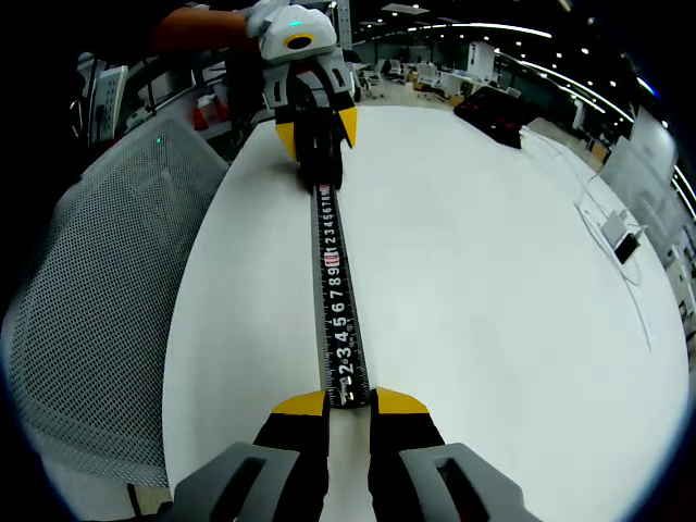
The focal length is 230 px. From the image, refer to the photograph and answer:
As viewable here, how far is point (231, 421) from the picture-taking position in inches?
4.45

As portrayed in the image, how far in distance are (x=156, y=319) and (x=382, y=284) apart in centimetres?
20.8

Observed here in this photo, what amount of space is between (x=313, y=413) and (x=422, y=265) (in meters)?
0.13

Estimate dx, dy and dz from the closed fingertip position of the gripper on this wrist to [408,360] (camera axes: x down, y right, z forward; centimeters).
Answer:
(-0.9, 3.2, 0.9)

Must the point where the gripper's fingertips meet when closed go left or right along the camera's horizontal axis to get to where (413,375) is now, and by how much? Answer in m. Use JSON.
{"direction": "right", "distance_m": 0.035}

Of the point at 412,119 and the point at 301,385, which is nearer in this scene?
the point at 301,385

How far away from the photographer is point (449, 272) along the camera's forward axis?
16.7 centimetres

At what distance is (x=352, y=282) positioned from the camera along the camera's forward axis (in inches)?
6.64

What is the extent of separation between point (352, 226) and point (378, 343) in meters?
0.11

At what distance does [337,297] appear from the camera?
0.15 meters

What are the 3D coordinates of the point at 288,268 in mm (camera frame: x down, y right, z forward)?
(-6, -49, 178)

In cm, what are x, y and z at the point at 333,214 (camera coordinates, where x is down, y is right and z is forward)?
(-5.5, -1.5, 20.3)

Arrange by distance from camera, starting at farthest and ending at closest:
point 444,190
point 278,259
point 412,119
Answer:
point 412,119 → point 444,190 → point 278,259

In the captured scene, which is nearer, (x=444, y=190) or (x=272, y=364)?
(x=272, y=364)

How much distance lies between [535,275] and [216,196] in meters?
0.37

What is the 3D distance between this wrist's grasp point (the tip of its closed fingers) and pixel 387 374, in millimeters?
20

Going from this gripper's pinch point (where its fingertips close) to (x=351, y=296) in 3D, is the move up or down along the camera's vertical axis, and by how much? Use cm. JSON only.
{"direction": "up", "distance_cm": 4.8}

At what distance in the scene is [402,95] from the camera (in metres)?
3.07

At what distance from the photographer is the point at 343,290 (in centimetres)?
15.7

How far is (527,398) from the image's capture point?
0.352 feet

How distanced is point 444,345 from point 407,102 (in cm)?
393.9

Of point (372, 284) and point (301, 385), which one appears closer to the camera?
point (301, 385)

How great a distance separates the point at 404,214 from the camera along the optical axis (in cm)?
20.5

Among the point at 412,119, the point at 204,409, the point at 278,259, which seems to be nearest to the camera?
the point at 204,409

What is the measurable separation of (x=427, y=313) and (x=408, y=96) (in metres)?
4.40

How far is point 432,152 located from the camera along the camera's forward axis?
0.28 meters

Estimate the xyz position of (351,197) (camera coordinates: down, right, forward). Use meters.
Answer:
(-0.080, 0.002, 0.226)
